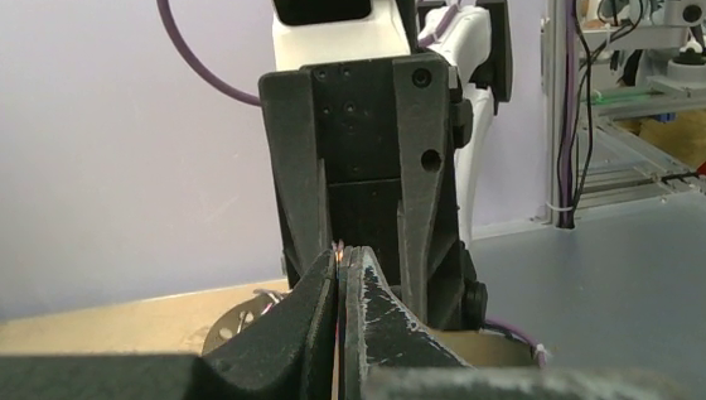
Q1. What is the depth value of point (397, 96)?
A1. 20.8 cm

Q2. What's the z-distance of point (677, 263) from the camera?
A2. 68.3 cm

Q3. How far from point (642, 307) is point (666, 75)?
A3. 88.2 cm

Q4. Is point (163, 217) more remote from the camera than point (642, 307)? (yes/no)
A4. Yes

Q5. What is the distance between the camera and point (214, 213)?
A5. 77.2 cm

Q6. How much distance lies between point (397, 96) and point (677, 263), point to point?
A6. 63.5 cm

